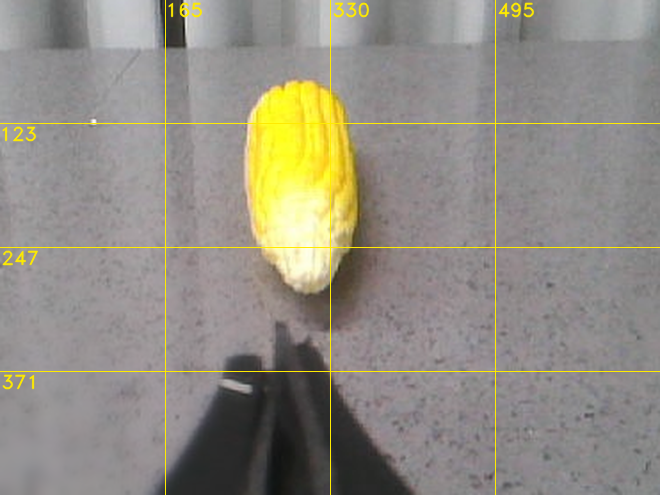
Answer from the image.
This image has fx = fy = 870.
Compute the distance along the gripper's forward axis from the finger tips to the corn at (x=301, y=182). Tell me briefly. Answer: 8.7 inches or so.
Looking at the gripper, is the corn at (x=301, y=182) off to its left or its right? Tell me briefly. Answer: Right, no doubt.
